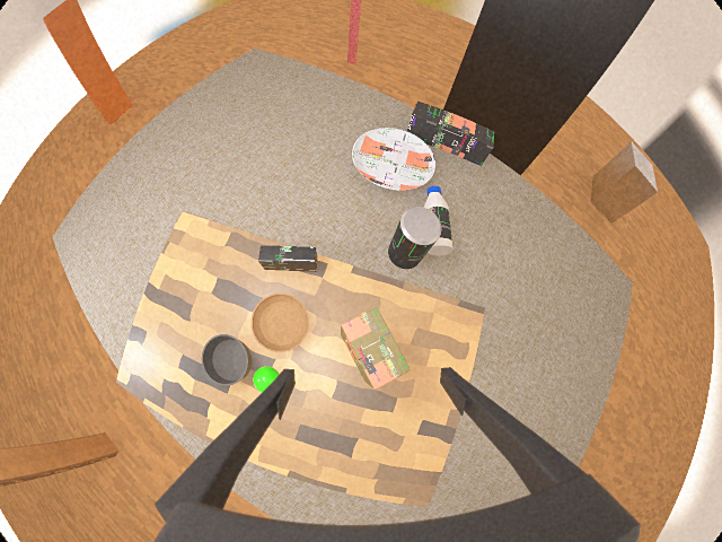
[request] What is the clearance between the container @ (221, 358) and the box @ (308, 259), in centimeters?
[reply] about 13.3 cm
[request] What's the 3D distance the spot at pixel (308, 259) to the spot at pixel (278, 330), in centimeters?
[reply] about 13.3 cm
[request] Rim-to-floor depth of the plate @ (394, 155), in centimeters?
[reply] about 1.7 cm
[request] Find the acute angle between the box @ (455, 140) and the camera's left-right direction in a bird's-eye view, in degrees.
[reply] about 20 deg
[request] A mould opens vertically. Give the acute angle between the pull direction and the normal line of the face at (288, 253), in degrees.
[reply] about 0 deg
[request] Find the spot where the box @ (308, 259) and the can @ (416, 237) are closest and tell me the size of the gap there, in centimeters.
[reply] about 13.1 cm
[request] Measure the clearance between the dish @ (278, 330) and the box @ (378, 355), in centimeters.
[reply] about 5.4 cm
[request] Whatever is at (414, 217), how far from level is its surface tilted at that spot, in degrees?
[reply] about 0 deg
